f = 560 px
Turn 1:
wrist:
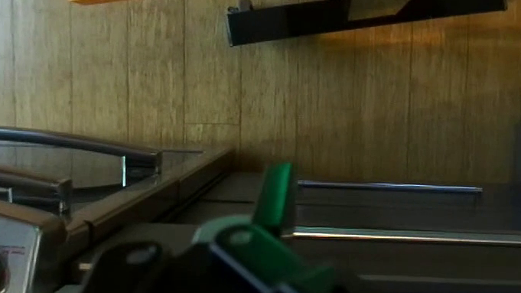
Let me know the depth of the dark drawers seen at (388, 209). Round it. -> 3 feet.
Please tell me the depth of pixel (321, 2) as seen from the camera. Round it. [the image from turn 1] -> 5 feet.
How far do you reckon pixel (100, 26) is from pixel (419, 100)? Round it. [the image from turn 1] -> 3 feet.
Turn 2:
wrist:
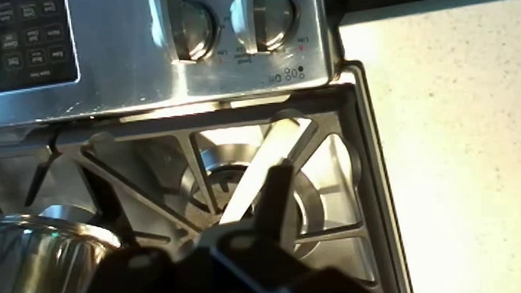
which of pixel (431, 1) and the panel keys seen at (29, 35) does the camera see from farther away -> The panel keys seen at (29, 35).
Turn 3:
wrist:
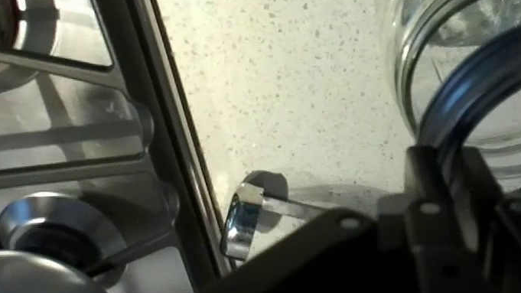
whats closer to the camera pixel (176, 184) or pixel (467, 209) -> Pixel (467, 209).
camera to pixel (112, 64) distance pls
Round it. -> 1 foot.
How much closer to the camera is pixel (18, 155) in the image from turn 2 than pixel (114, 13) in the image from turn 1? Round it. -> 3 feet.
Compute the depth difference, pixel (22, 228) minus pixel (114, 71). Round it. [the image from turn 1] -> -4 feet.
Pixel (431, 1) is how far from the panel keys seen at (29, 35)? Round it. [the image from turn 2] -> 1 foot.
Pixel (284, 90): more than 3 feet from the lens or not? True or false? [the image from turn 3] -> False.
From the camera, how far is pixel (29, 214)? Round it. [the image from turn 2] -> 2 feet.
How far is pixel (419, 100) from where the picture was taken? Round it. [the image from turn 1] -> 5 feet.
